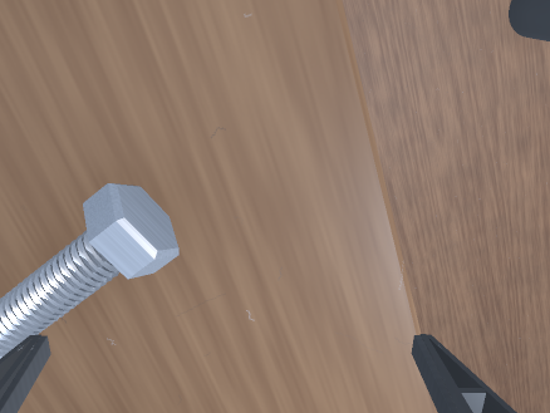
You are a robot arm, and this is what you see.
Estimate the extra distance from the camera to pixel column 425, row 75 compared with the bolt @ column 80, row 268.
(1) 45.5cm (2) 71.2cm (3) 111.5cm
(2)
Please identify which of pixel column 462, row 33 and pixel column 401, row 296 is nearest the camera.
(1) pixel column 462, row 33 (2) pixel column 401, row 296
(2)
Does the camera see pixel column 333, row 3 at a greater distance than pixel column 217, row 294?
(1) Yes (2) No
(2)
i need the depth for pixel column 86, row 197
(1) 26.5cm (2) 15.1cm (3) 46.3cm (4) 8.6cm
(2)
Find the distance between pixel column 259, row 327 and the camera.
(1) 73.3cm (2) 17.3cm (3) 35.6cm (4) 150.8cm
(2)
